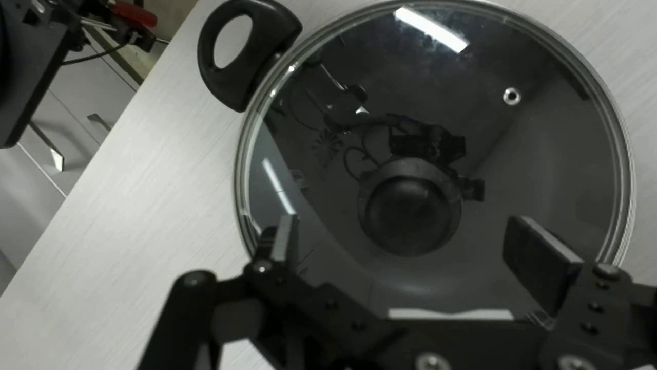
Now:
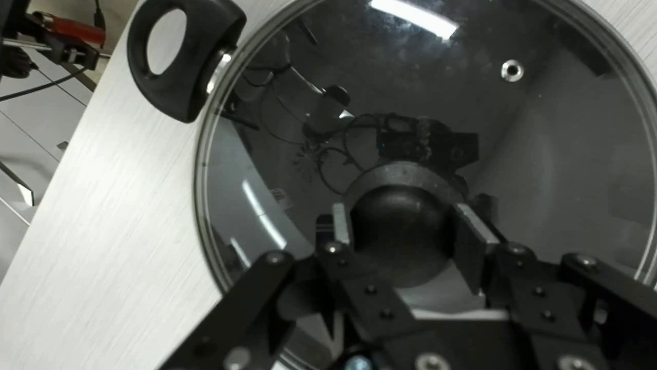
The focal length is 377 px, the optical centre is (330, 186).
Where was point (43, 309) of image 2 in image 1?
[76, 264]
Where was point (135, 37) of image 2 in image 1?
[206, 35]
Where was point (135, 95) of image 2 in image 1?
[186, 81]
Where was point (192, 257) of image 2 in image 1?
[219, 232]
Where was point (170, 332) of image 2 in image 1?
hidden
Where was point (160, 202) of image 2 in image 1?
[196, 179]
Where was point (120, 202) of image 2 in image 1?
[159, 175]
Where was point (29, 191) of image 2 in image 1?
[60, 157]
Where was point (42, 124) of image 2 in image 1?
[76, 95]
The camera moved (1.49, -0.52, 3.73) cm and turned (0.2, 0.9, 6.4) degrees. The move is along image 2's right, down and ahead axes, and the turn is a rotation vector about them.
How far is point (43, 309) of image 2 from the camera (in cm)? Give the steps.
In image 1: (76, 264)
Lens distortion: small
With the camera's turn undone = (76, 264) rotated by (-0.2, -0.9, -6.4) degrees = (78, 295)
Parallax in x = 78 - 43 = 35 px
Pixels from centre = 78 - 330 = -252 px
Depth = (focal length * move right - pixels from centre * move ahead) / parallax = (377 * 1.49 - (-252) * 3.73) / 35 = (561.73 - (-939.96)) / 35 = 1501.69 / 35 = 42.9 cm
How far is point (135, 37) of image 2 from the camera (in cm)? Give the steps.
In image 1: (206, 35)
Lens distortion: small
With the camera's turn undone = (206, 35) rotated by (-0.2, -0.9, -6.4) degrees = (183, 51)
Parallax in x = 183 - 135 = 48 px
Pixels from centre = 183 - 330 = -147 px
Depth = (focal length * move right - pixels from centre * move ahead) / parallax = (377 * 1.49 - (-147) * 3.73) / 48 = (561.73 - (-548.31)) / 48 = 1110.04 / 48 = 23.1 cm
